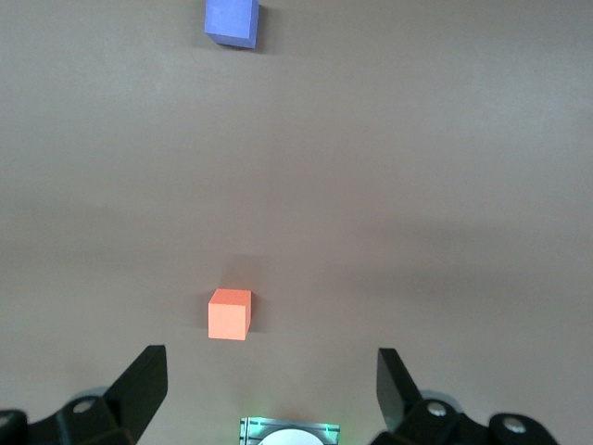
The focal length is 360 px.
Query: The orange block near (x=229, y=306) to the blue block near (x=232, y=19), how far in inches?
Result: 16.4
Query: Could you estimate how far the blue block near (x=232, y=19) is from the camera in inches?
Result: 18.4
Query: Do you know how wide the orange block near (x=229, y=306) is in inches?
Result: 2.7
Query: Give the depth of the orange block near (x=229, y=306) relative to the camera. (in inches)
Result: 22.7
